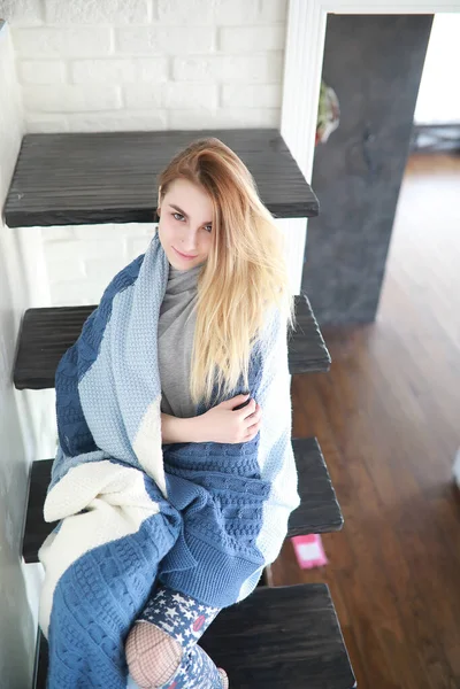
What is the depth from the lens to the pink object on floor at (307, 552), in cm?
220.1
